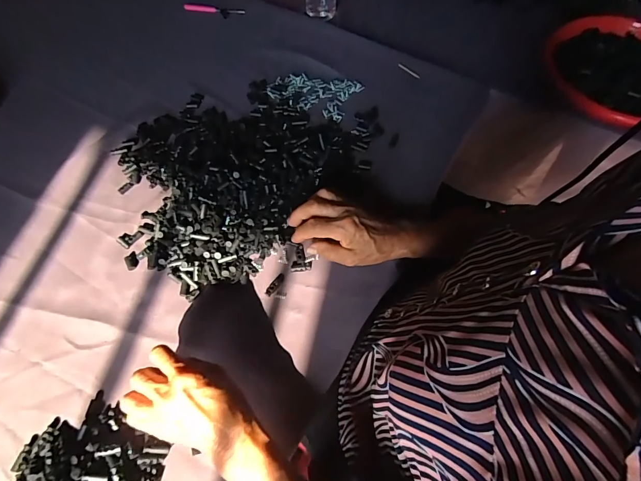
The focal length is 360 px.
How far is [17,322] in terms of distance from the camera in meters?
0.416

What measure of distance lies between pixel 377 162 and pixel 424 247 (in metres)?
0.167

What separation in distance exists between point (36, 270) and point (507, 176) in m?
0.825

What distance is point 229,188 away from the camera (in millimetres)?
472

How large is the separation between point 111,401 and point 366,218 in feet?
1.144

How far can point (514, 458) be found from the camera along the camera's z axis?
17.4cm

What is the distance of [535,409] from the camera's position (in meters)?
0.174

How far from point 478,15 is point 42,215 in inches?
32.99

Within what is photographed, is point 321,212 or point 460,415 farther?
point 321,212

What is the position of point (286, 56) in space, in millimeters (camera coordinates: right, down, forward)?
(-60, -322, 626)

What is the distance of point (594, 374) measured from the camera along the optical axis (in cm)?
15.5

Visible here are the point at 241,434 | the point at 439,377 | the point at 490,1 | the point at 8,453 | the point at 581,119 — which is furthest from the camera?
the point at 490,1

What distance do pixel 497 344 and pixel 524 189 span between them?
67.0cm

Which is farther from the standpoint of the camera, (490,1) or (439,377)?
(490,1)

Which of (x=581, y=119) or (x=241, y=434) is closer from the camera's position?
(x=241, y=434)

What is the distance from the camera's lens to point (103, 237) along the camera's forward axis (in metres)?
0.467

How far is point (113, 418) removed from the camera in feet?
1.207

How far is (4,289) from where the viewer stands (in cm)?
43.3

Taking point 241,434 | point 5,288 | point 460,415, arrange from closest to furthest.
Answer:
point 460,415, point 241,434, point 5,288

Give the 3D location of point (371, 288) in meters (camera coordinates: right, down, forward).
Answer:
(0.064, 0.060, 0.456)

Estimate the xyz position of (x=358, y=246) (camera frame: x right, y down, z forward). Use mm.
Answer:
(44, 7, 420)

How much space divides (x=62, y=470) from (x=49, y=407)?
74 mm

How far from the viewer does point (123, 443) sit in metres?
0.350
